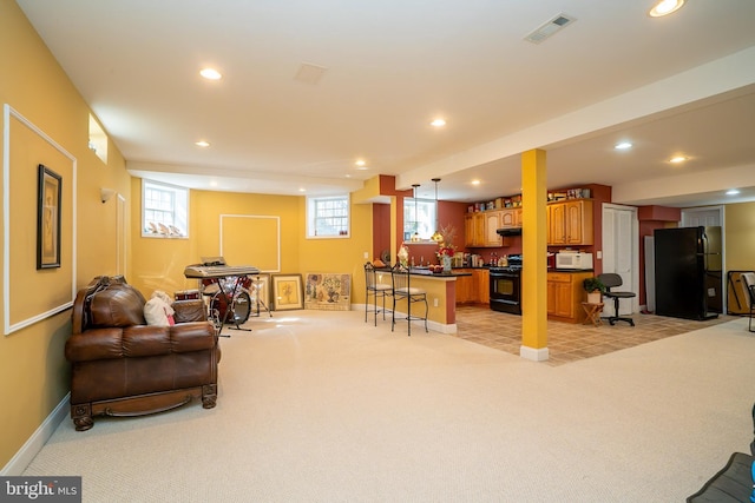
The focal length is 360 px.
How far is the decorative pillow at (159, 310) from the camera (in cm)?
301.8
